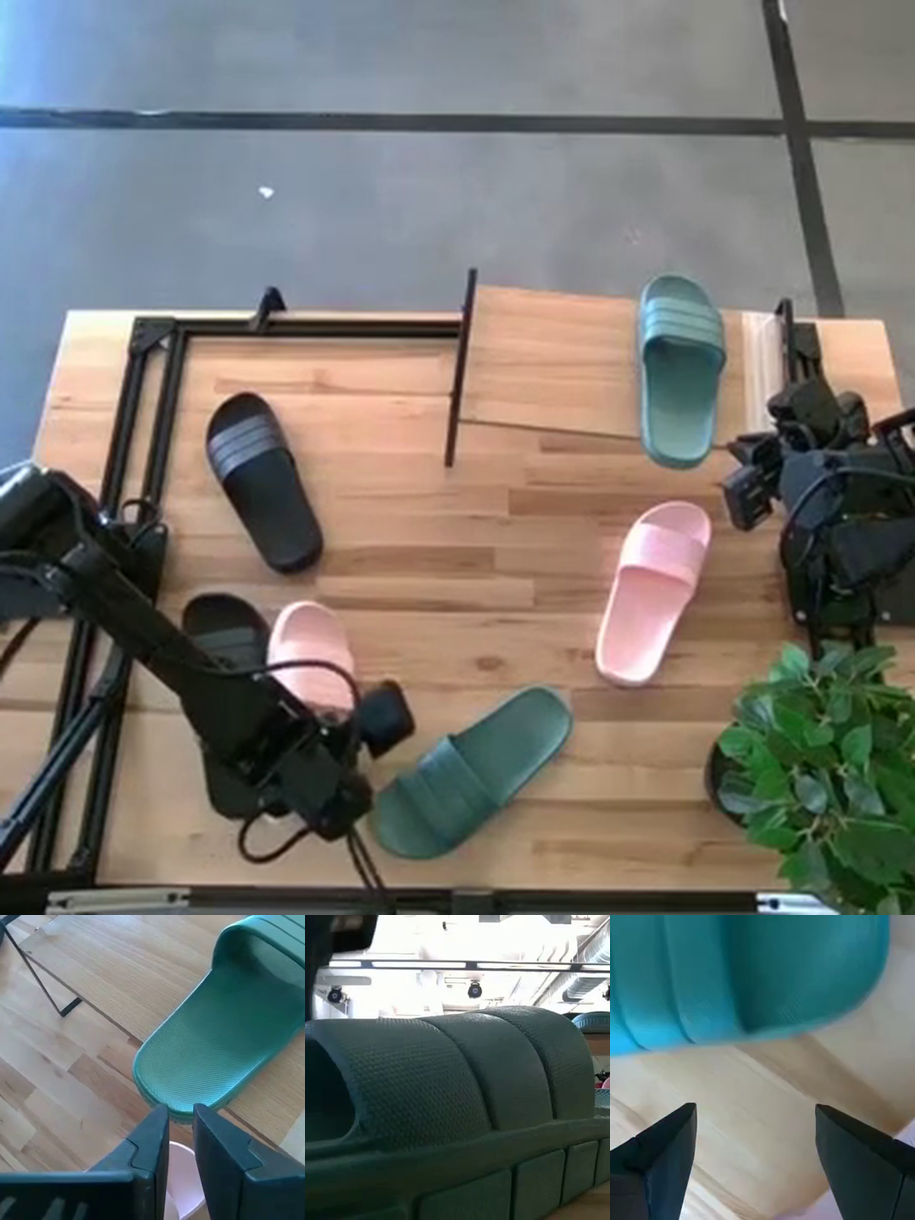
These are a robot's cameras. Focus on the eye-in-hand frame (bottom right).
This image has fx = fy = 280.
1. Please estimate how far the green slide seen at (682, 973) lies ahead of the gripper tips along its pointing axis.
0.025 m
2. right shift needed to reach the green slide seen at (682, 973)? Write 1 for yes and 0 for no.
0
